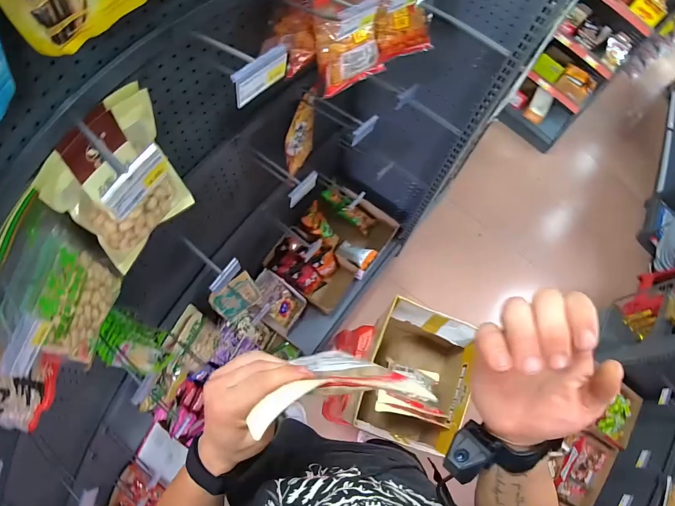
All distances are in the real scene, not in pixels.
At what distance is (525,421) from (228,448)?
247mm

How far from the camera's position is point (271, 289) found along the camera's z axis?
1.263m

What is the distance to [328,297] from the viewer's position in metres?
1.368

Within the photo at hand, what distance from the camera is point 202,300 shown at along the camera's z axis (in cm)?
93.1

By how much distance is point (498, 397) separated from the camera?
0.223m

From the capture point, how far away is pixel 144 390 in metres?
0.494

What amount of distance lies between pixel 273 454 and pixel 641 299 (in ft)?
6.435

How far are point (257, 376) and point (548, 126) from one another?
7.011 ft

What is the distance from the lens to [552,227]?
6.522 feet

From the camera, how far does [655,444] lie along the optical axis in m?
0.900

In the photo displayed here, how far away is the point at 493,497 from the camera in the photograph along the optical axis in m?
0.278

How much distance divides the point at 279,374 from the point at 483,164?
1.715 metres

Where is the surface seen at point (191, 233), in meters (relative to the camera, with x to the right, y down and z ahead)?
(-0.320, -0.050, 0.769)

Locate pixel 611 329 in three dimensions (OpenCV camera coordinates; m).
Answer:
(1.374, 0.366, 1.497)

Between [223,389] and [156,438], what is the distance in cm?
109.4

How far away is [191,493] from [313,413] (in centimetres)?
105.5

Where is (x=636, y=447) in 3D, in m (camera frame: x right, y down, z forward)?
(1.206, 0.799, 1.019)

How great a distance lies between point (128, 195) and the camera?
11.07 inches
